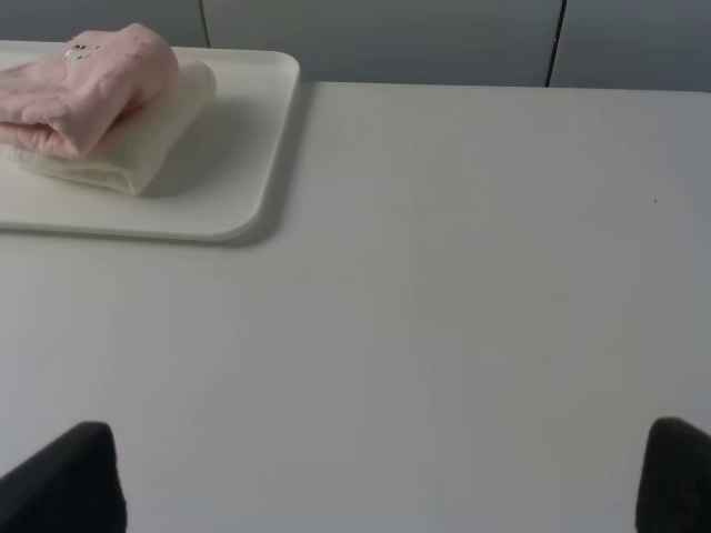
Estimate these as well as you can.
[request] which one is more distant the pink towel at pixel 88,83 or point 131,446
[reply] pink towel at pixel 88,83
[request] which one is more distant point 576,172 or point 428,51
[reply] point 428,51
[request] which one is more distant point 234,18 or the cream towel at pixel 140,149
[reply] point 234,18
[request] which one is more distant point 590,63 or point 560,192
[reply] point 590,63
[request] which one is more distant point 412,271 or the tray at pixel 239,166
[reply] tray at pixel 239,166
